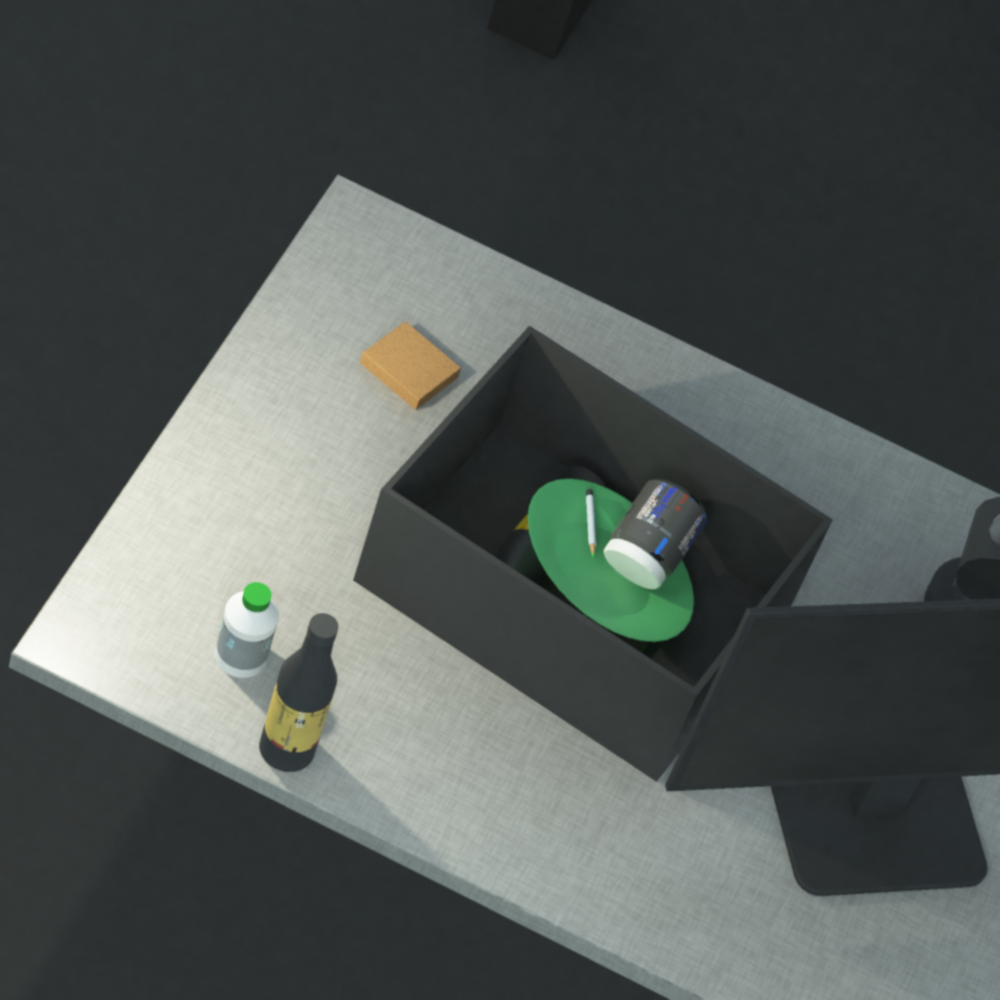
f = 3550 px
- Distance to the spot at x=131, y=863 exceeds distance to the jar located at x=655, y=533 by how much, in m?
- Approx. 0.63 metres.
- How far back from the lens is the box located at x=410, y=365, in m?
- Approx. 4.06 metres.
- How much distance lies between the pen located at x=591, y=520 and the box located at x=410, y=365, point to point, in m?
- Approx. 0.30 metres.
